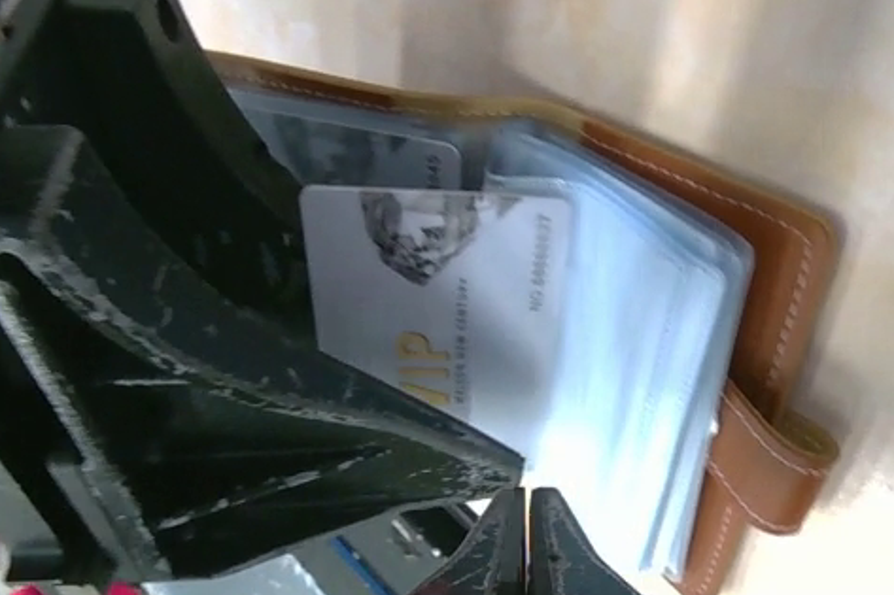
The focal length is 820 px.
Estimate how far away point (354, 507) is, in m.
0.183
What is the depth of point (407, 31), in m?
0.199
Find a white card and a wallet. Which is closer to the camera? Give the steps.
White card: at (435, 263), depth ~ 17.5 cm
Wallet: at (770, 452), depth ~ 15.4 cm
Depths: 15.4 < 17.5
Closer to the camera: wallet
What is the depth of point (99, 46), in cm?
13.6
